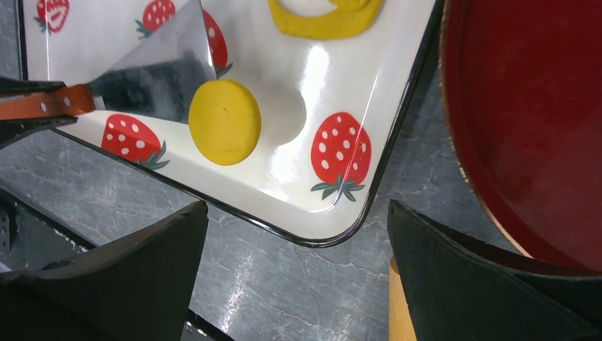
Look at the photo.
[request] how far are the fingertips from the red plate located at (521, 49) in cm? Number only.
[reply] 14.6
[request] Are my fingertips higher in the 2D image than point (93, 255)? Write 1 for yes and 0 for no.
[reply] 1
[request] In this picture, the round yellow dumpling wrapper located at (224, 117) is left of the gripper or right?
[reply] left
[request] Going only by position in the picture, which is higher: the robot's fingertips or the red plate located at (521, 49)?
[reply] the red plate located at (521, 49)
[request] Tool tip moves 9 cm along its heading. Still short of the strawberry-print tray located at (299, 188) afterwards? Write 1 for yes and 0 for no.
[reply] 0
